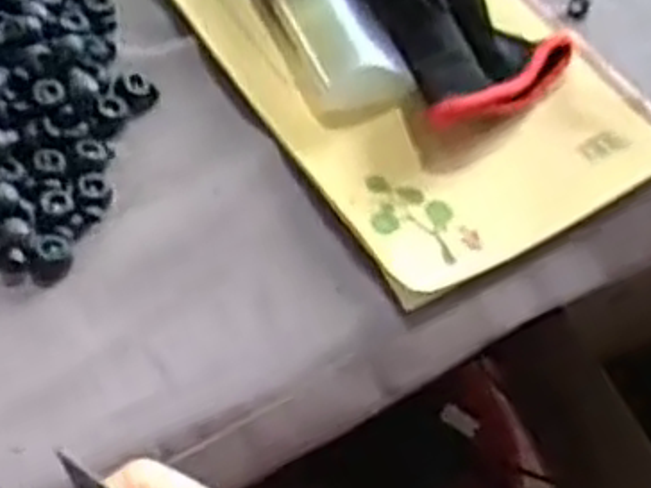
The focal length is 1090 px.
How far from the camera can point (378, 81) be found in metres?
0.448

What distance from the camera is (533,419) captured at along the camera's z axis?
886 millimetres

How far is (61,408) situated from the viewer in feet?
1.200

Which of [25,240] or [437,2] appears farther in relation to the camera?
[437,2]

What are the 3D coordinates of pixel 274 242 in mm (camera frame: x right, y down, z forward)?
(-20, -1, 426)

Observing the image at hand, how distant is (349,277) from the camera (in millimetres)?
421

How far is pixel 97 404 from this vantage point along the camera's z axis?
369 millimetres

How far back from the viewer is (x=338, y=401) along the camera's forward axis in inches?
15.69

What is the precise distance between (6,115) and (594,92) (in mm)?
245

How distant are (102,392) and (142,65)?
15.9 centimetres

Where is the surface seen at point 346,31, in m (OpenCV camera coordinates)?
(0.008, -0.089, 0.458)

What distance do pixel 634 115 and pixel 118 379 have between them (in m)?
0.244

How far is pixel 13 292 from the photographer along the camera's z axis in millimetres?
389

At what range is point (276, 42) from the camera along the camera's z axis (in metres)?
0.472

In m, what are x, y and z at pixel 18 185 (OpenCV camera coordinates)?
(-0.117, -0.022, 0.404)

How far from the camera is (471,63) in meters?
0.462

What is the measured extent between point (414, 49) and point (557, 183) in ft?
0.263

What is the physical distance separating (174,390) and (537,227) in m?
0.159

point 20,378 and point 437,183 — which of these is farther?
point 437,183

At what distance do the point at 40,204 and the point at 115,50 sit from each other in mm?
96
